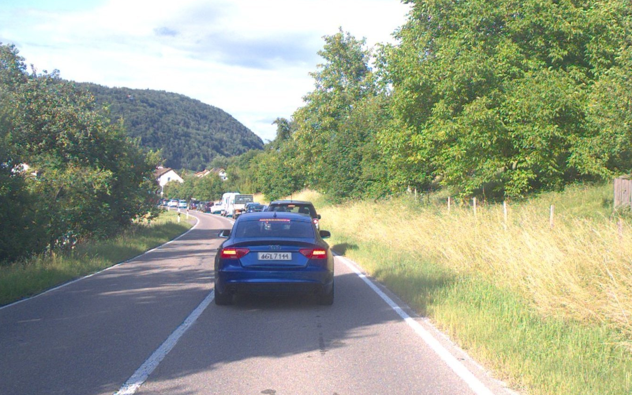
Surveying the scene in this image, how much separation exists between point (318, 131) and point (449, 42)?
1315 inches

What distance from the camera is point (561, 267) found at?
11.4 metres

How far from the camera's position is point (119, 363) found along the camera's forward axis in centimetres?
725

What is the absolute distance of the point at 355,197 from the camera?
54.0 metres

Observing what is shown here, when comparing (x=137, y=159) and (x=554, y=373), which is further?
(x=137, y=159)

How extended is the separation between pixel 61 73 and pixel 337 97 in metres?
34.1

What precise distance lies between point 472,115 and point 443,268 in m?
11.6

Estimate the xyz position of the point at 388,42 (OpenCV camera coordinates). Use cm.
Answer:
(296, -604, 3091)

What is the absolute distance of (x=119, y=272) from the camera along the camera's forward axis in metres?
17.3

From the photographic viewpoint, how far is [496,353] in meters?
7.59

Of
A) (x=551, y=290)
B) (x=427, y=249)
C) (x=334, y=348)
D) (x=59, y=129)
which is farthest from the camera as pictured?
(x=59, y=129)

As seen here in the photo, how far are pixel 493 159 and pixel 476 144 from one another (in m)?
0.81

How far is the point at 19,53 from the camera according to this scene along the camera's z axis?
3120 cm

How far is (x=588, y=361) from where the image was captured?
21.5 feet

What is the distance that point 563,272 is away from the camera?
11125 millimetres

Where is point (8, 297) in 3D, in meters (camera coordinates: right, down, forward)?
(-4.81, 1.50, 11.92)

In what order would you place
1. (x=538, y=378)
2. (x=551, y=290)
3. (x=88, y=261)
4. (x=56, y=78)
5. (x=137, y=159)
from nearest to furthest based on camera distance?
1. (x=538, y=378)
2. (x=551, y=290)
3. (x=88, y=261)
4. (x=56, y=78)
5. (x=137, y=159)

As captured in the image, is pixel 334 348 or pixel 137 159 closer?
pixel 334 348

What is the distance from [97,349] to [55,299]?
4.65 metres

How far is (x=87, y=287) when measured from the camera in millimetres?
14002

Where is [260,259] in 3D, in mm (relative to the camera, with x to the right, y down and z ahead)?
(-786, 841, 10731)

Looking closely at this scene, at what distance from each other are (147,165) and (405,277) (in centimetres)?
2428

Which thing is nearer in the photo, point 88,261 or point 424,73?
point 88,261
